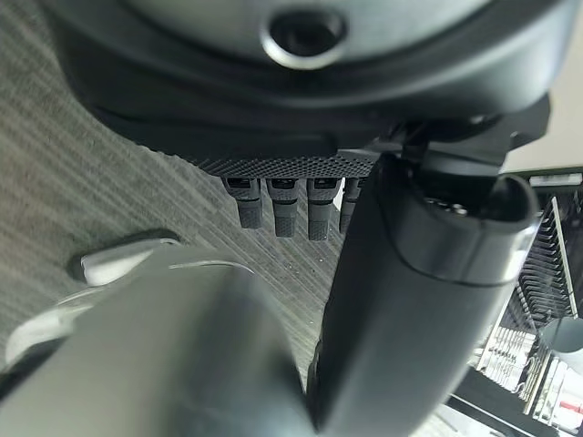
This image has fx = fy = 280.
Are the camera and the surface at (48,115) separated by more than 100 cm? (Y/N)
N

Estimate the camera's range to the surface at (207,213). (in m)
roughly 0.613 m

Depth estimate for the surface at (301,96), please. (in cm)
roughly 4.8 cm

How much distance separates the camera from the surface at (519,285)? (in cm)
roughly 63.7 cm

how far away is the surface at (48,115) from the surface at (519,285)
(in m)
roughly 0.985 m

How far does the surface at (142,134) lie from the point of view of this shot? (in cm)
roughly 6.1 cm

